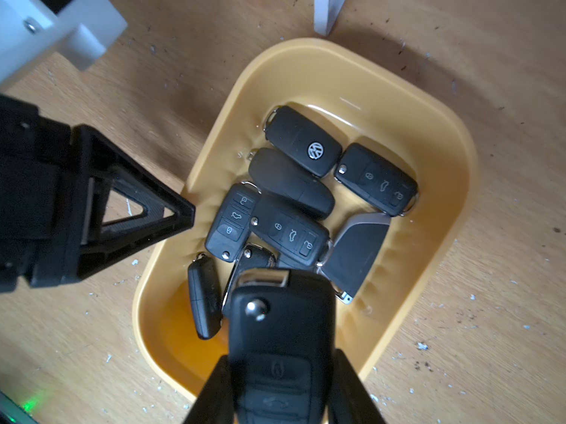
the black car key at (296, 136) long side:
6.6 cm
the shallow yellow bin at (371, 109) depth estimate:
19.3 cm
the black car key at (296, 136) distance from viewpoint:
20.7 cm
